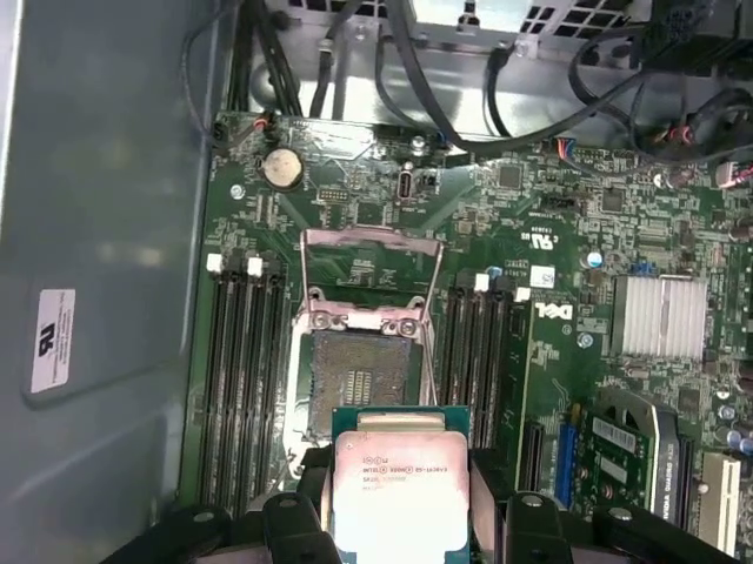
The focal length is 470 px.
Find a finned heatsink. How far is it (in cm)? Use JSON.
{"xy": [659, 315], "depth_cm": 24.7}
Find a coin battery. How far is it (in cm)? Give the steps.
Position in the image: (281, 168)
Opposite edges: (267, 153), (298, 183)
Span in the image = √((298 − 267)² + (183 − 153)²) = 43 px
True span ≈ 2.3 cm
Distance from the camera = focal length × true span ÷ span in the image = 470 × 2.3 ÷ 43 = 25.1 cm
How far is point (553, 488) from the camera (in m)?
0.253
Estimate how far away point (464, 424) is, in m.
0.152
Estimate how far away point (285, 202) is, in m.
0.253
